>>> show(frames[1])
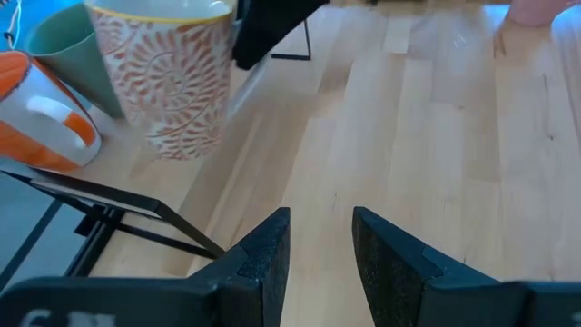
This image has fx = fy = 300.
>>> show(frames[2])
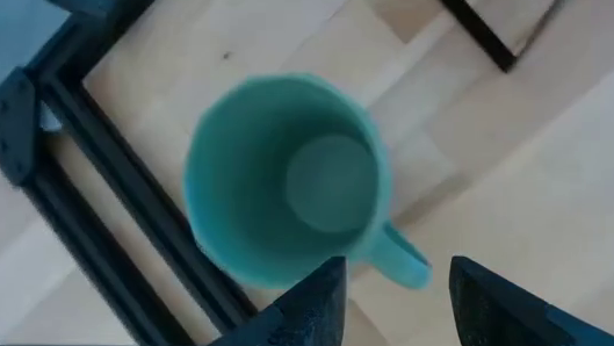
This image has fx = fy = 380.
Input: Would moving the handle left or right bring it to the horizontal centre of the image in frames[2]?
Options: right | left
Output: left
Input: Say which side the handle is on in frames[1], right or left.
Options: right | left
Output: left
